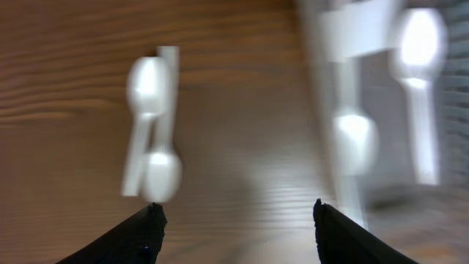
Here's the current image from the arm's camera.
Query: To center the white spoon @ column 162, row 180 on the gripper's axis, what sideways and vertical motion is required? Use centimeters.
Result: Move 8.2 cm left and 9.4 cm down.
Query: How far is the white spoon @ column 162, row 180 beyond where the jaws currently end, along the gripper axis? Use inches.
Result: That'd be 5.7 in.
